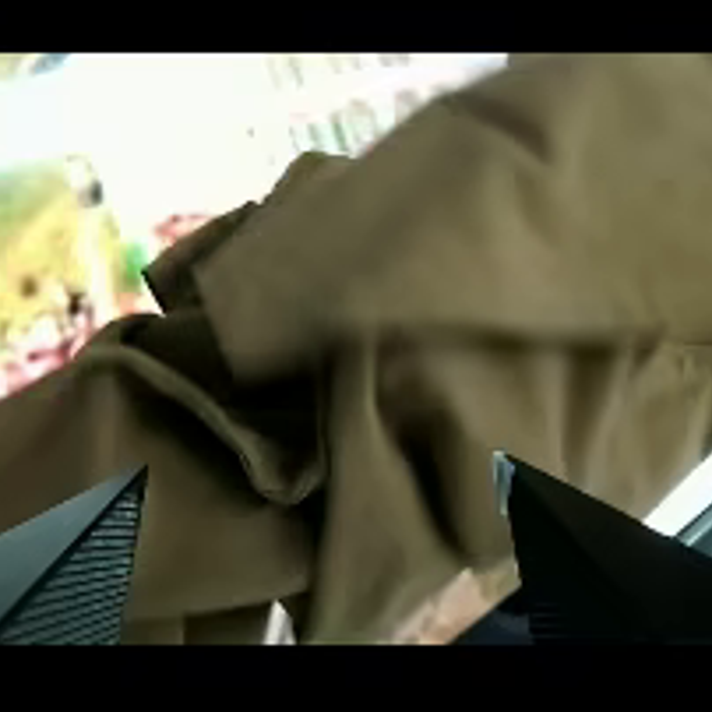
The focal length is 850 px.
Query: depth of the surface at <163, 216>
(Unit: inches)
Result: Its depth is about 12.4 inches.
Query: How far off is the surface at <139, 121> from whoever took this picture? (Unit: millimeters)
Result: About 308 millimeters from the camera.
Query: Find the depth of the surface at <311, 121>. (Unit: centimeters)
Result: The depth is 35.0 centimeters.
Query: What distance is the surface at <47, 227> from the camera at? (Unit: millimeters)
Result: Roughly 291 millimeters from the viewpoint.
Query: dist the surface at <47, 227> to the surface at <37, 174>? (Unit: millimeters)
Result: It's about 18 millimeters.
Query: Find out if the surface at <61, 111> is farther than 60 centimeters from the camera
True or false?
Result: False
